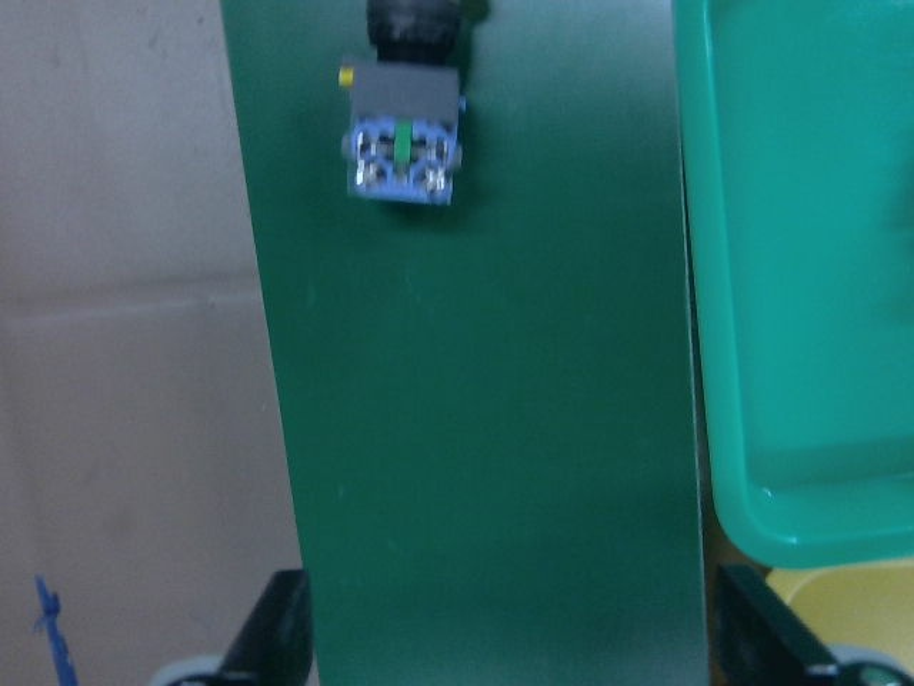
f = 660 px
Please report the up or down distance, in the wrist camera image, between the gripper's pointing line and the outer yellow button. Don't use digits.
Fourteen centimetres up.
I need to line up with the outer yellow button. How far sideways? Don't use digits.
Five centimetres to the left.
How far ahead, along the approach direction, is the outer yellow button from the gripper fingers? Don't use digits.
Six centimetres.
